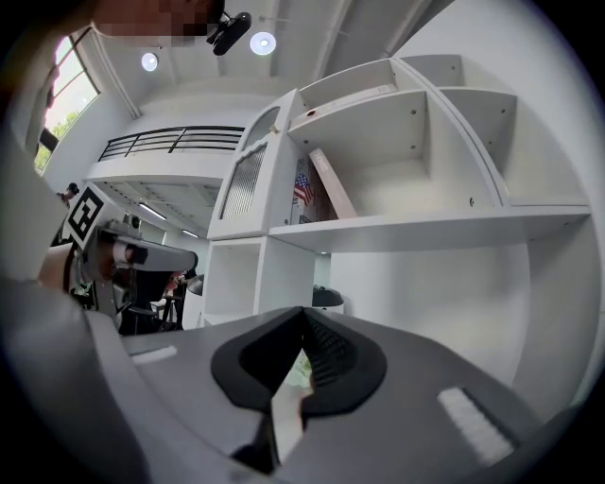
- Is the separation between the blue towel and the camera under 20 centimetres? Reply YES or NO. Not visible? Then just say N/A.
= N/A
- Point to the pinkish book. Not visible? Then just say N/A.
= (331,184)
